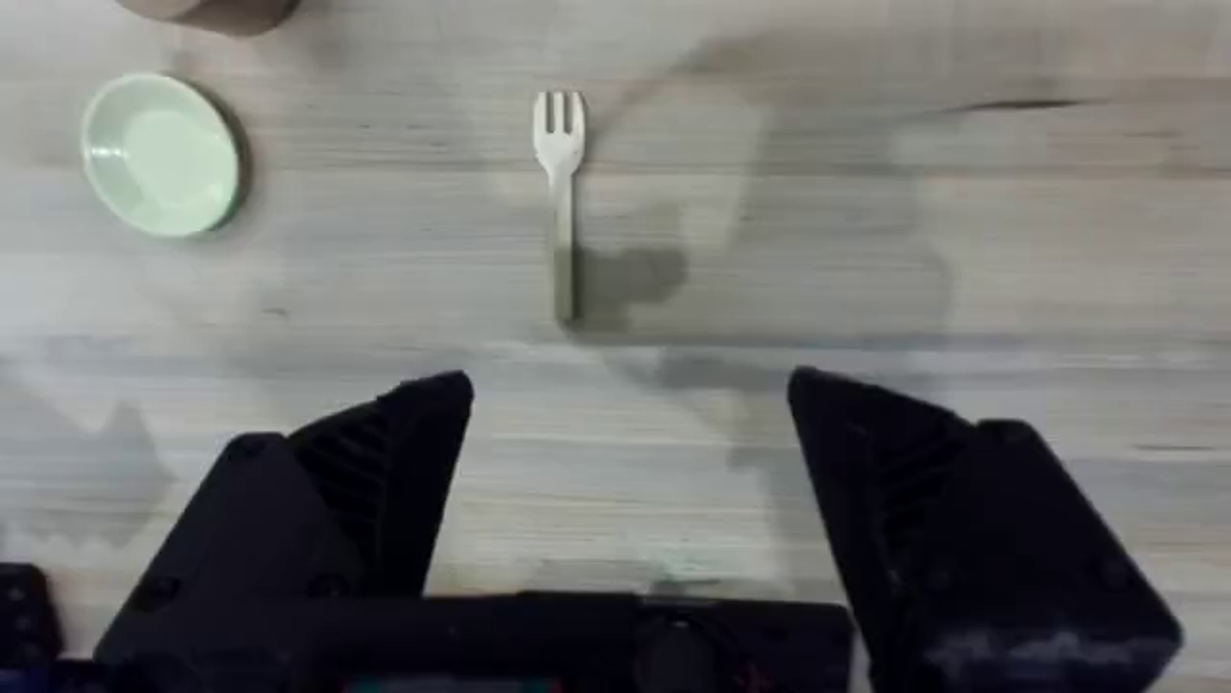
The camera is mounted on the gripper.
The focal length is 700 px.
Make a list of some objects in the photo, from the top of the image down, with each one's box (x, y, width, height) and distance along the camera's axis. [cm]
1. light green bowl: [81, 73, 159, 166]; 35.6 cm
2. white fork: [533, 92, 52, 231]; 33.8 cm

